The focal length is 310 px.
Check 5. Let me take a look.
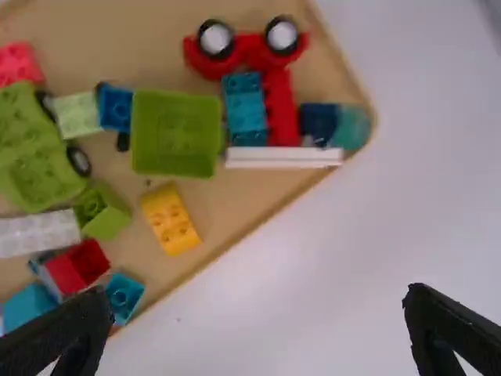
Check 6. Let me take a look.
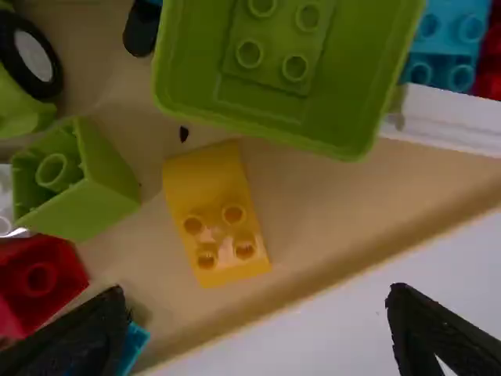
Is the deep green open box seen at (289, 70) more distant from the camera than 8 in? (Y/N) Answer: N
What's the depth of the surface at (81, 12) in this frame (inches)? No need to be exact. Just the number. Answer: 5
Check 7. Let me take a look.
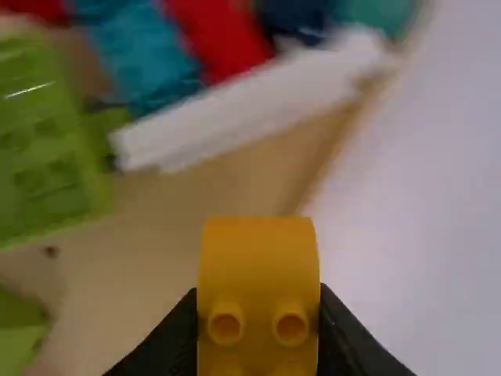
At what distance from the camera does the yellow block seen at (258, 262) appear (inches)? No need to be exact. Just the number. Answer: 3
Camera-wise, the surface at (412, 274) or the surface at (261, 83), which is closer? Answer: surface at (261, 83)
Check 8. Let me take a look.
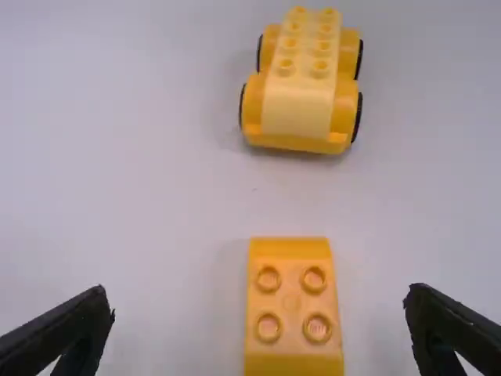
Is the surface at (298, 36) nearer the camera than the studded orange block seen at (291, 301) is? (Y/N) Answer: N
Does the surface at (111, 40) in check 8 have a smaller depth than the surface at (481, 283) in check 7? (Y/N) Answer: N
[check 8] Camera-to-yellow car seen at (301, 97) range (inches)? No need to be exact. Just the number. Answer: 5
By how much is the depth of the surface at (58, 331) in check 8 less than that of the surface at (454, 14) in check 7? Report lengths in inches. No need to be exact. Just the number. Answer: 3
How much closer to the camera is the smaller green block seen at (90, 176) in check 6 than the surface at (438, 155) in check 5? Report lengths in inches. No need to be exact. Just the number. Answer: 9
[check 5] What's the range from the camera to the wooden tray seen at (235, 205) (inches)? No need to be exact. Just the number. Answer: 12
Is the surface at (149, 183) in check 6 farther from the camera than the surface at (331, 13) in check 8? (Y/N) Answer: N
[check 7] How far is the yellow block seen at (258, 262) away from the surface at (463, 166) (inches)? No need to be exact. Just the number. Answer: 5
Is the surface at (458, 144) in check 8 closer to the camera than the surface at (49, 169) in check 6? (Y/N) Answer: N
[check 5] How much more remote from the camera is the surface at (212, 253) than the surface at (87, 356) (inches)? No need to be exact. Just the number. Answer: 8
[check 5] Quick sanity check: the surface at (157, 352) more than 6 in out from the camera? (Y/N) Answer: Y
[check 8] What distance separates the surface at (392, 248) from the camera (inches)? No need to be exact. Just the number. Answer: 5
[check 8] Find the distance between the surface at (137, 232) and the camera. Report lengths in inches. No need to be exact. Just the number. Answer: 6
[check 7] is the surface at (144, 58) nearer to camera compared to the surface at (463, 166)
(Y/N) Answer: Y
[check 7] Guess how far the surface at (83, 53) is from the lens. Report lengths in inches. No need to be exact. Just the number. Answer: 6
